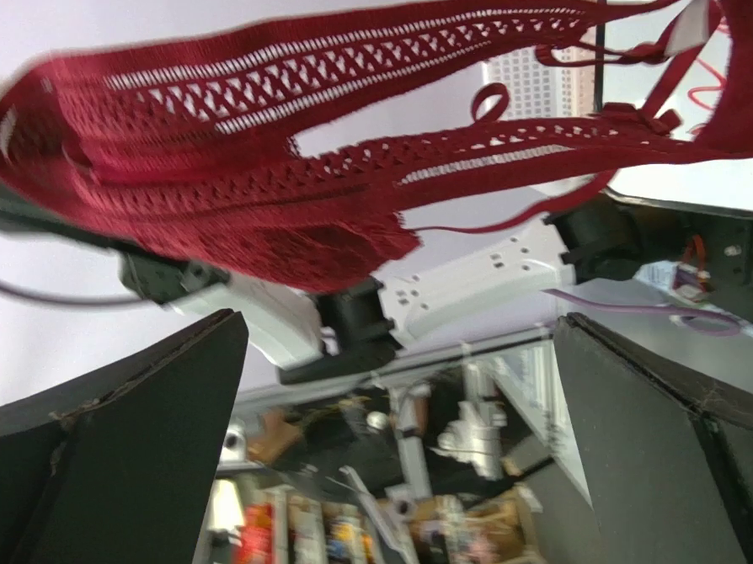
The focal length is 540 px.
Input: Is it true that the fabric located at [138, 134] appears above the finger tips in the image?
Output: yes
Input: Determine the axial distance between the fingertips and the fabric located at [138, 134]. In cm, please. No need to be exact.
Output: 4 cm
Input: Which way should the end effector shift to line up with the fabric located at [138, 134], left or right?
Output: left
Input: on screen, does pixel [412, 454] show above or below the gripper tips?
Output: below
